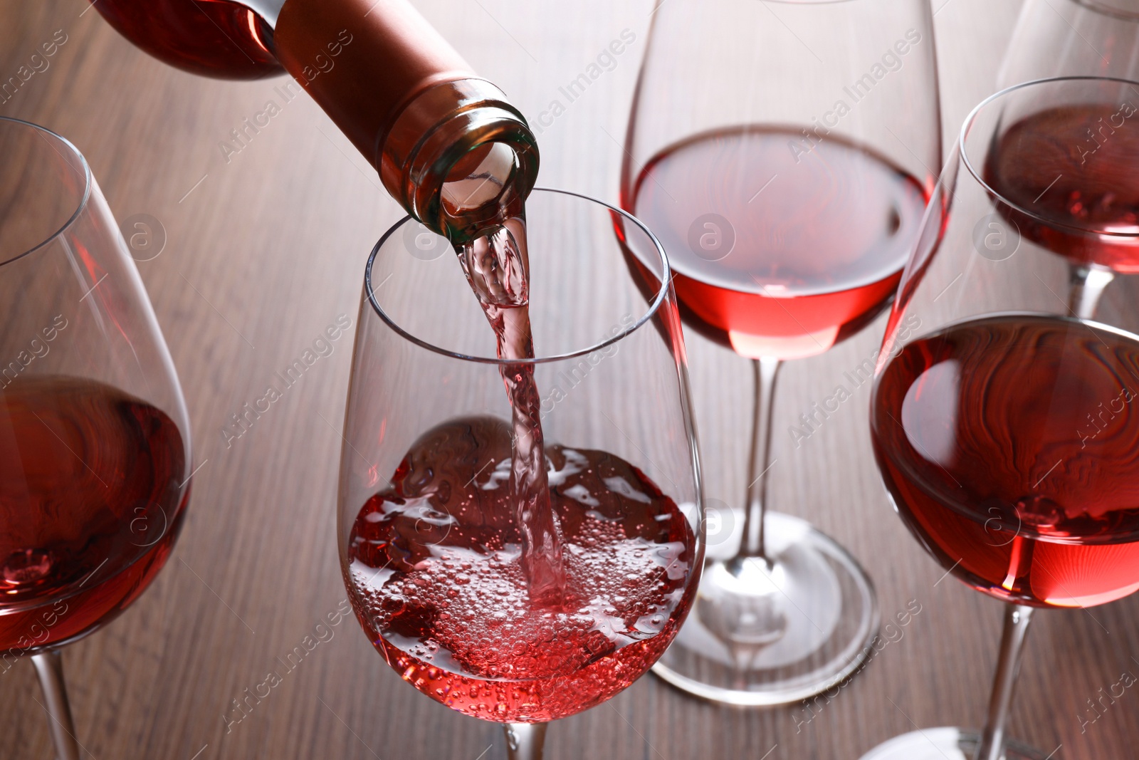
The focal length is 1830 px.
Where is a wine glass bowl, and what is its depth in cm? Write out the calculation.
Location: (466, 464)
Edges: (521, 756), (539, 190)
Size in the image = √((539 − 521)² + (756 − 190)²) = 566 px
Physical size ≈ 12.5 cm
Distance = focal length × physical size ÷ size in the image = 1830 × 12.5 ÷ 566 = 40.4 cm
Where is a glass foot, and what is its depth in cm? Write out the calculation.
Location: (776, 621)
Edges: (671, 683), (865, 571)
Size in the image = √((865 − 671)² + (683 − 571)²) = 224 px
Physical size ≈ 6.4 cm
Distance = focal length × physical size ÷ size in the image = 1830 × 6.4 ÷ 224 = 52.3 cm
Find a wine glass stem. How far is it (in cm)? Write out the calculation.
Location: (759, 457)
Edges: (752, 555), (768, 357)
Size in the image = √((768 − 752)² + (555 − 357)²) = 199 px
Physical size ≈ 5.7 cm
Distance = focal length × physical size ÷ size in the image = 1830 × 5.7 ÷ 199 = 52.4 cm
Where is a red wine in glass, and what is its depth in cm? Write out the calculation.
Location: (482, 581)
Edges: (349, 554), (690, 602)
Size in the image = √((690 − 349)² + (602 − 554)²) = 344 px
Physical size ≈ 7.7 cm
Distance = focal length × physical size ÷ size in the image = 1830 × 7.7 ÷ 344 = 41.0 cm
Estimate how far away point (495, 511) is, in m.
0.416
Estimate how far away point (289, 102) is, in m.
0.658
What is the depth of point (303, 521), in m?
0.513
